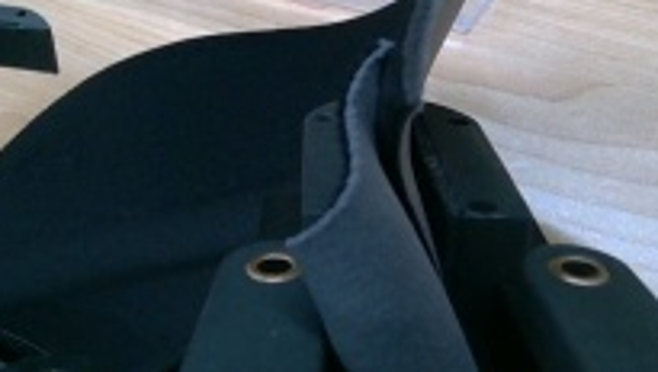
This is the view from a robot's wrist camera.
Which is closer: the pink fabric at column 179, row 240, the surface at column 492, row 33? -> I can't see the pink fabric here.
